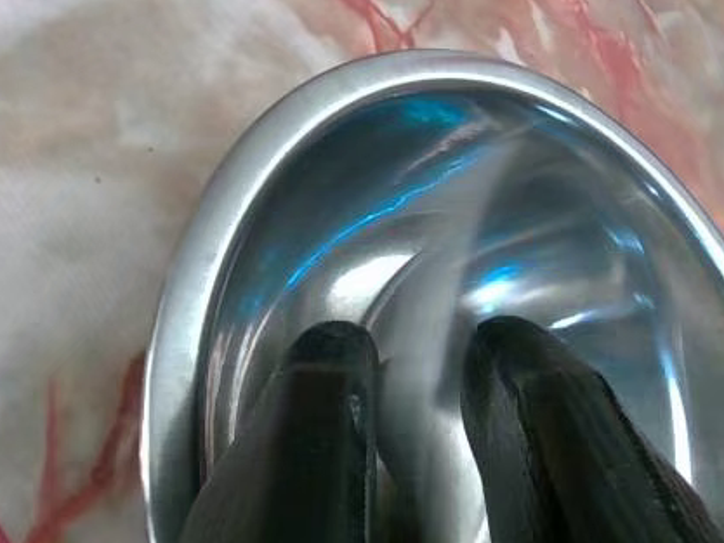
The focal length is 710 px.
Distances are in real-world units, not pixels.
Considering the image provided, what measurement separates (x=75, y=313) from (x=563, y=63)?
201mm

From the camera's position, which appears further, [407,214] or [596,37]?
[596,37]

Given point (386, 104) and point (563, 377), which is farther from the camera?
point (386, 104)

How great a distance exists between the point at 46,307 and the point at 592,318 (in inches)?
4.44

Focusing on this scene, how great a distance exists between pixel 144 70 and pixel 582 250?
105 millimetres

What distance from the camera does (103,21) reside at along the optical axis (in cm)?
15.4

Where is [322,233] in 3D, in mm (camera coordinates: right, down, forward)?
(-8, -7, 138)

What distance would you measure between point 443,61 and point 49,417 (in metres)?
0.097

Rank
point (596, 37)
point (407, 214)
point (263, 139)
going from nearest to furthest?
point (263, 139) → point (407, 214) → point (596, 37)

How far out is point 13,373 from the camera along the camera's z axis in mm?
117

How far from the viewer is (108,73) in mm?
150

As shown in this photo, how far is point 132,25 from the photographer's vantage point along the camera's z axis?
6.23 inches

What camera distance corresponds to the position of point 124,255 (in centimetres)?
13.5

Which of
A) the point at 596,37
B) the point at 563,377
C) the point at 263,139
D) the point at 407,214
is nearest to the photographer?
the point at 563,377

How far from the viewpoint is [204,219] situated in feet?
0.372

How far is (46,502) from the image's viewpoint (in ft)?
0.372

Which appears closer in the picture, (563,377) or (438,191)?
(563,377)

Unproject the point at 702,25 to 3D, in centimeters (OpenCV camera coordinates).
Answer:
(17.2, -12.4, 35.2)

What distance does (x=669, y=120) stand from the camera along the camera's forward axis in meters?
0.291

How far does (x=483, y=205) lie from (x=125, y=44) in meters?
0.086

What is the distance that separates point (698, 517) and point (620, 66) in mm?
255

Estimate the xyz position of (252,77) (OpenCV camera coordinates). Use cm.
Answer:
(-2.6, -4.7, 17.2)

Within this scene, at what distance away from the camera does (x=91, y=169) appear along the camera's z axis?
0.457 ft
